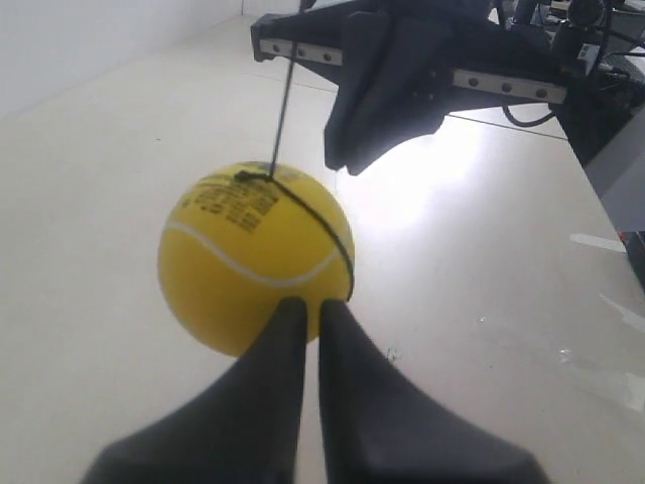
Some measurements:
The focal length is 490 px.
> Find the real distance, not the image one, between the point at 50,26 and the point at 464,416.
605 millimetres
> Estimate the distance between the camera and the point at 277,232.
129 millimetres
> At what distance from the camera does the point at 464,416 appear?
313 millimetres
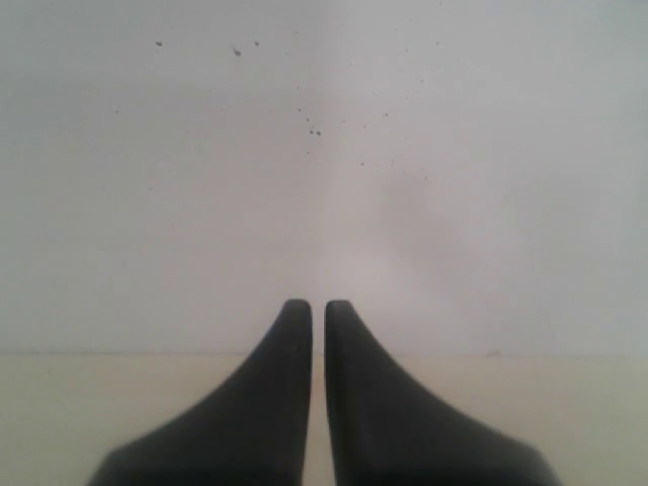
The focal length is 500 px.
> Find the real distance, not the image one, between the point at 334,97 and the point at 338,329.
543 millimetres
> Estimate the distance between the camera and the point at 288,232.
661 millimetres
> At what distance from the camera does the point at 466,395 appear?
657 millimetres
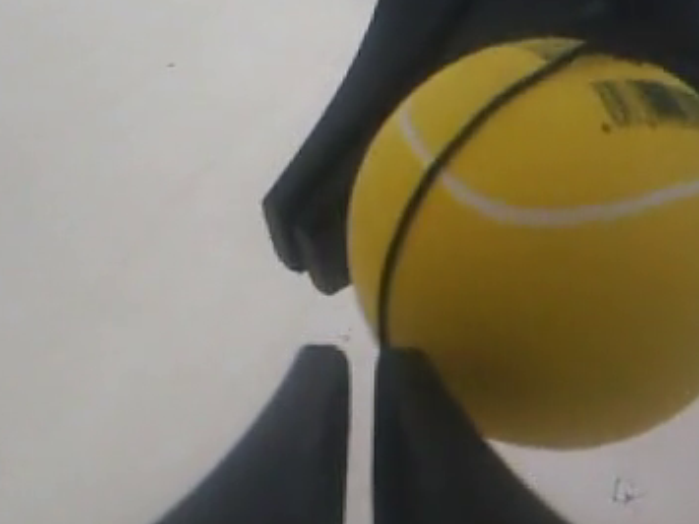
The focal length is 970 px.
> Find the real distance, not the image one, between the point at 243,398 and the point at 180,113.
227 millimetres
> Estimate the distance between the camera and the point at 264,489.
83 millimetres
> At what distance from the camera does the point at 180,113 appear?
549 millimetres
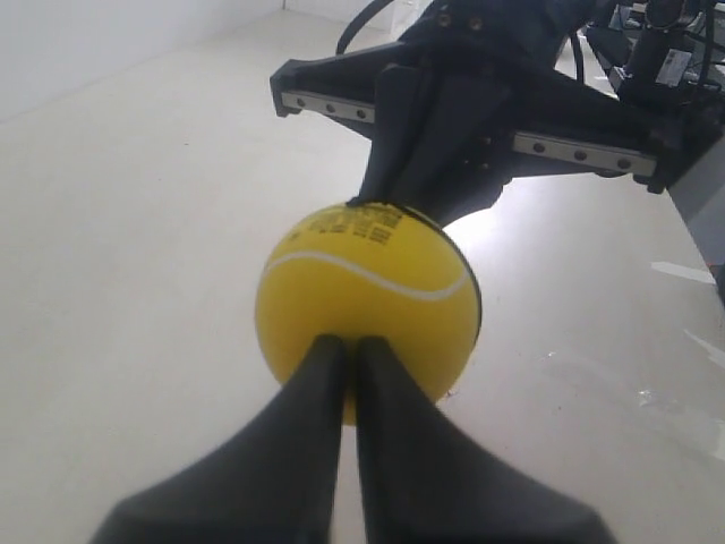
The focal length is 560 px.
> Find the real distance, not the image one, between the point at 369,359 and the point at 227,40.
914 millimetres
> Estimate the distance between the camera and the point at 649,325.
424 millimetres
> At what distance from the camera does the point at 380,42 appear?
1073 millimetres
